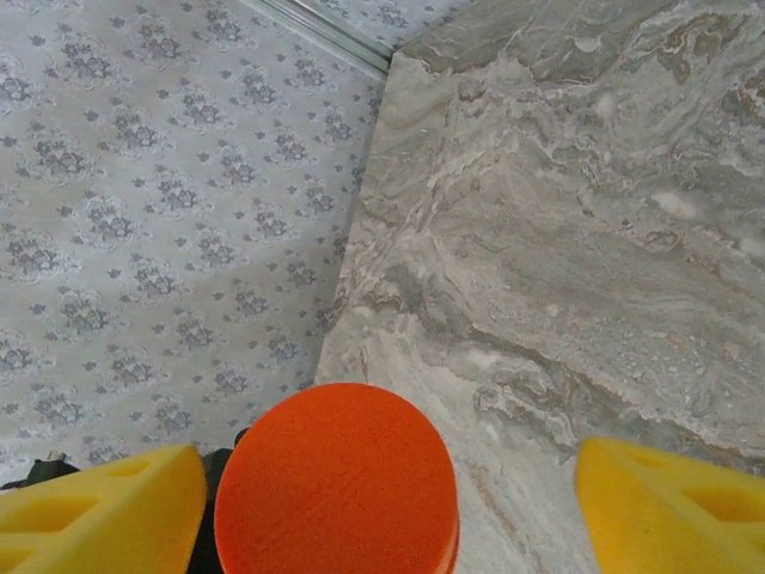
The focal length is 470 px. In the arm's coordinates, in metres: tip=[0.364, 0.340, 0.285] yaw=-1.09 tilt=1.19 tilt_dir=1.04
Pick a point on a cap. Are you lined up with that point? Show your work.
Cap: at (337, 478)
Where the gripper would land if lowered straight down: (404, 465)
Error right in the image ≈ -0.009 m
Error up in the image ≈ -0.003 m
Image right, in the arm's axes = (cos(yaw), sin(yaw)) = (cos(-1.09), sin(-1.09)) = (0.462, -0.887)
Image up, in the arm's axes = (-sin(yaw), cos(yaw)) = (0.887, 0.462)
Move = error right * image right + error up * image up = -0.009 * (0.462, -0.887) + (-0.003) * (0.887, 0.462) = (-0.007, 0.007) m
New position = tip + move = (0.364, 0.340) + (-0.007, 0.007) = (0.357, 0.347) m
Length of the move = sqrt((-0.007)^2 + 0.007^2) = 0.010 m
Lined up (within 0.02 m)? 0.010 < 0.02, so yes
